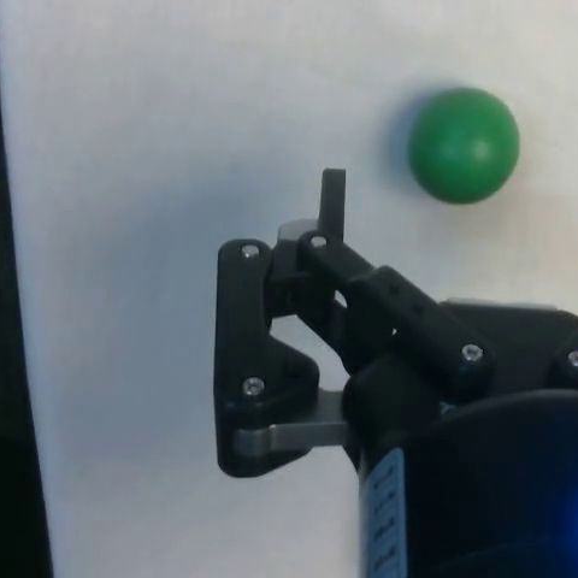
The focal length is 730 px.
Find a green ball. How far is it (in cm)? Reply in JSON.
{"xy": [463, 142], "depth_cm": 26.6}
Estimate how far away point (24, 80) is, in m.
0.291
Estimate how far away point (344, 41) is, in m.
0.285
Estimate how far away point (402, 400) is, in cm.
13.8
